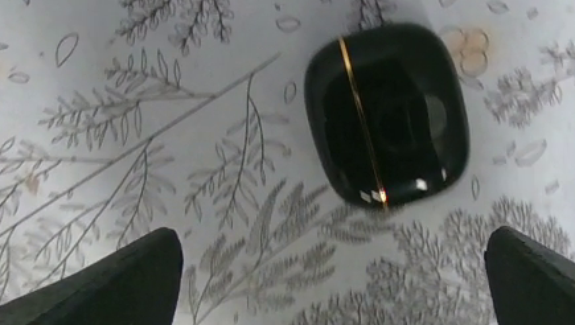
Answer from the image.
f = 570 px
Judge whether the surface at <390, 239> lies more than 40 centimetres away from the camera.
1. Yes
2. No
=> 2
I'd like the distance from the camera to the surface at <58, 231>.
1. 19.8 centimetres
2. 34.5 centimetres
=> 1
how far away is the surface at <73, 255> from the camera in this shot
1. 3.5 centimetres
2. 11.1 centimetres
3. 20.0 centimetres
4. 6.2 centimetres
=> 3
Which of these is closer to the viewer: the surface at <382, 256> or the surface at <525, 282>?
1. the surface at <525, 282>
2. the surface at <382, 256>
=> 1
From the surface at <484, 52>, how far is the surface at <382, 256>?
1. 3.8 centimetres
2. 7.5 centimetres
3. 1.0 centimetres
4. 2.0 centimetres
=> 2
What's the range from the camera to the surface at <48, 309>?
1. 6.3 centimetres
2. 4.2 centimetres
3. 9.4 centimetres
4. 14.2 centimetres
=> 3
